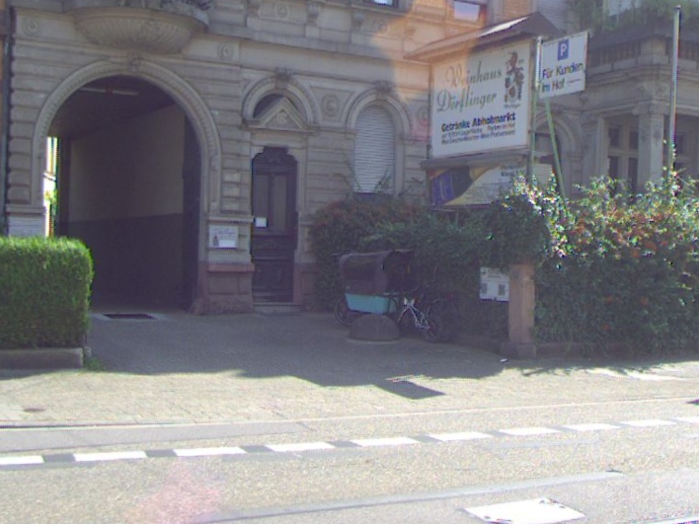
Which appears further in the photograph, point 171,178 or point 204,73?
point 171,178

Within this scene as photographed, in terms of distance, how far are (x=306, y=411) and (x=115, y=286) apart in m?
15.3

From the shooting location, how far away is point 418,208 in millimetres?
19120

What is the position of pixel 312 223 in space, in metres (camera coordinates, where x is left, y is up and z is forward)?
(0.71, 0.70, 18.39)

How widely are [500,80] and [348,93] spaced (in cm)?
521

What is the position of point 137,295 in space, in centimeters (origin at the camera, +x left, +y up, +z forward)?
(461, -70, 2112)

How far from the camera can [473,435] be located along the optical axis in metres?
8.05

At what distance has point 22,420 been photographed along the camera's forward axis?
8.10m

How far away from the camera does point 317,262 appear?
18434mm

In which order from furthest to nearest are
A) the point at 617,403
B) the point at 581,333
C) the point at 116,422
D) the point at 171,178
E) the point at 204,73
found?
1. the point at 171,178
2. the point at 204,73
3. the point at 581,333
4. the point at 617,403
5. the point at 116,422

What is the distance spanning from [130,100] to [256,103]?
10.5 ft

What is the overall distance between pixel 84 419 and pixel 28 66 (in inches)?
365

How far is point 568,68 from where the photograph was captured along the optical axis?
42.6 ft

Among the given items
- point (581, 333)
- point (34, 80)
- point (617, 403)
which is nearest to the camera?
point (617, 403)

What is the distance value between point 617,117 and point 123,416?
16751 millimetres

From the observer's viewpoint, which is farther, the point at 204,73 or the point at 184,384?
the point at 204,73

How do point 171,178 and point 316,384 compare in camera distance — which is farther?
point 171,178

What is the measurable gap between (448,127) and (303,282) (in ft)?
15.0

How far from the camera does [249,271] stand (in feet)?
60.2

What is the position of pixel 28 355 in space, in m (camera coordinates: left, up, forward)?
(3.50, -0.97, 10.55)

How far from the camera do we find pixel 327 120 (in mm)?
18772

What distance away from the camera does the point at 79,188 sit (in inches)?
1053

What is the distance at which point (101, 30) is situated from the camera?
52.4 feet
